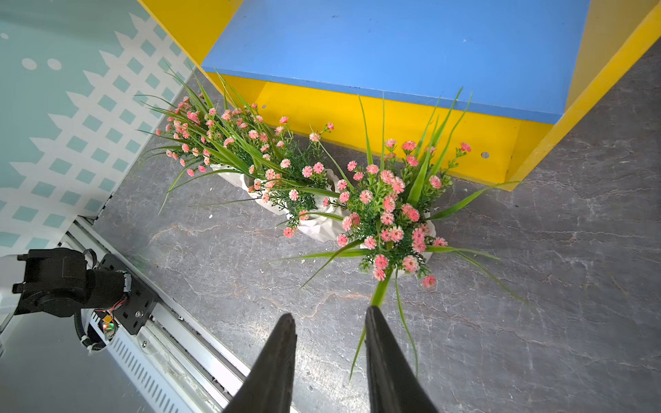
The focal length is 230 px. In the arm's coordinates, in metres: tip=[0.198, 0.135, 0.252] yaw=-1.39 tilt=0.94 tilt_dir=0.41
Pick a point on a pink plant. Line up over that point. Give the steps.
Pink plant: at (409, 263)
Going straight down, the gripper lands at: (381, 322)
Gap right in the image ≈ 0.038 m
Gap up in the image ≈ 0.038 m
Image right, in the arm's axes = (cos(yaw), sin(yaw)) = (cos(-1.39), sin(-1.39)) = (0.180, -0.984)
Image up, in the arm's axes = (-sin(yaw), cos(yaw)) = (0.984, 0.180)
Move = gap right × image right + gap up × image up = 0.038 × (0.180, -0.984) + 0.038 × (0.984, 0.180) = (0.044, -0.031) m
New position = tip + move = (0.198, 0.135) + (0.044, -0.031) = (0.242, 0.104) m
Distance to move = √(0.044² + (-0.031)²) = 0.054 m
Lined up to begin with (within 0.02 m)? 0.054 ≥ 0.02, so no
